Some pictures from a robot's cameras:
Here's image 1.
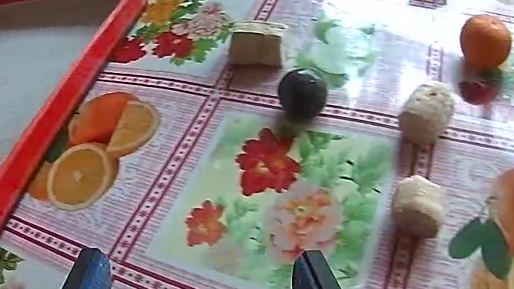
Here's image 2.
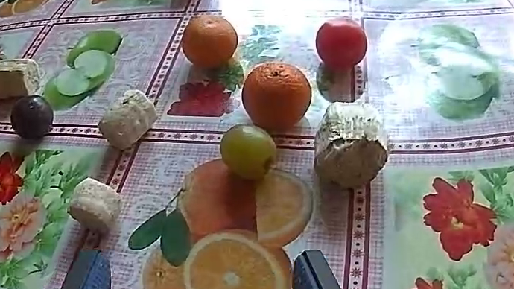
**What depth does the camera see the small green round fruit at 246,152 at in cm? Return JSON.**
{"result_cm": 21.2}

